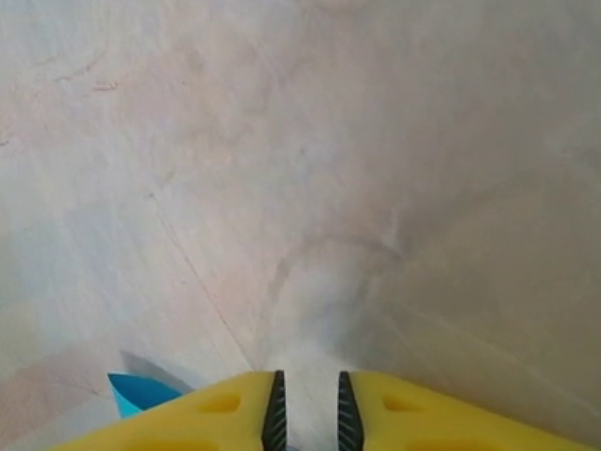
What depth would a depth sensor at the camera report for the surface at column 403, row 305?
About 8.7 centimeters.
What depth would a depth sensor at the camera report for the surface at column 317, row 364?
About 10.6 centimeters.
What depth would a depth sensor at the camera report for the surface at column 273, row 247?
About 10.4 centimeters.
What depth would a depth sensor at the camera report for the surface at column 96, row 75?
About 12.8 centimeters.
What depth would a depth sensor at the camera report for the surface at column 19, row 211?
About 19.0 centimeters.
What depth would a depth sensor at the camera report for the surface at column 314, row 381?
About 10.8 centimeters.
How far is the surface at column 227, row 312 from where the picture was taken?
Roughly 12.1 centimeters from the viewpoint.
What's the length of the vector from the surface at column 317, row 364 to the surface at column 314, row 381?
They're about 0.4 centimeters apart.
